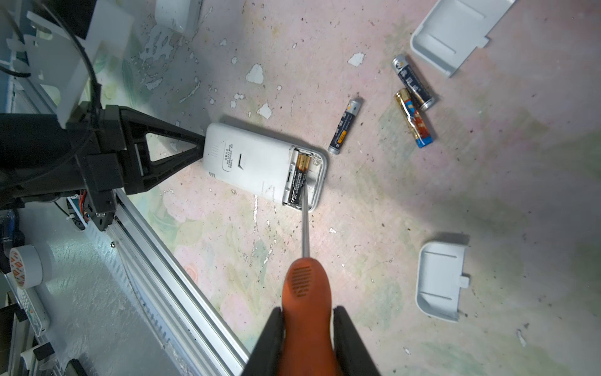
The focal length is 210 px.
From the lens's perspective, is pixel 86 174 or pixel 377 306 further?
pixel 377 306

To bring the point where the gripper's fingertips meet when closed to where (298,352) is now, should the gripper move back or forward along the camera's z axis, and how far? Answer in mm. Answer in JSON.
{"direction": "back", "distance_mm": 20}

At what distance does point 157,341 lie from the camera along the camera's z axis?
33.0cm

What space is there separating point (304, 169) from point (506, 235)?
15.5 centimetres

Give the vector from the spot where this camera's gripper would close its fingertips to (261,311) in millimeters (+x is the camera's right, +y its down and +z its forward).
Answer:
(-50, 72, 149)

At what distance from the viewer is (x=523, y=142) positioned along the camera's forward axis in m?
0.14

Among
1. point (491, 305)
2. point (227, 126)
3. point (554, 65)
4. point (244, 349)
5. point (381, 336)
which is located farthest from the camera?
point (244, 349)

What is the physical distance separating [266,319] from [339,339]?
0.19m

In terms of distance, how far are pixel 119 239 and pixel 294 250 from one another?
31.6 cm

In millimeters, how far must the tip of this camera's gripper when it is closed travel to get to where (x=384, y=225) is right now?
112

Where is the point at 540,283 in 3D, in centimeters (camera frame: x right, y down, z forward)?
(15.9, 5.4, 14.3)

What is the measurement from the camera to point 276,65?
0.668 ft

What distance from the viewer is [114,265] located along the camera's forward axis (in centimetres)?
35.7

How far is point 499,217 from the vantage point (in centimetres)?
14.8

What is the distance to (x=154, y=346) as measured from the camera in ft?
1.10

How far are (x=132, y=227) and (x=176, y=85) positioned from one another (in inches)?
8.48

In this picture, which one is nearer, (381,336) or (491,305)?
(491,305)

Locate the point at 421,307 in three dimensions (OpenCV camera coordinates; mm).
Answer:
(92, 81, 168)

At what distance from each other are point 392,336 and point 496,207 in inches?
5.03

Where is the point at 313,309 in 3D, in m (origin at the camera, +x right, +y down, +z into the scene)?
(0.003, 0.042, 0.086)

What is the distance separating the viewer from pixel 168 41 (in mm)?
257

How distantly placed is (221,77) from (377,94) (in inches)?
6.59

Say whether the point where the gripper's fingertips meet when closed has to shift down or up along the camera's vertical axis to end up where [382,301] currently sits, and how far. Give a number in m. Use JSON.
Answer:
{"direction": "down", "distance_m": 0.035}

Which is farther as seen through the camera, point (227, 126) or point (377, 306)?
point (227, 126)

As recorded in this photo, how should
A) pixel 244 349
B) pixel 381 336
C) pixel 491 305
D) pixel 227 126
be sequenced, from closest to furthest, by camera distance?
pixel 491 305
pixel 381 336
pixel 227 126
pixel 244 349

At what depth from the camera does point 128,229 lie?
33.4 centimetres

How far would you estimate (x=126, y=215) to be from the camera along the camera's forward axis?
332 millimetres
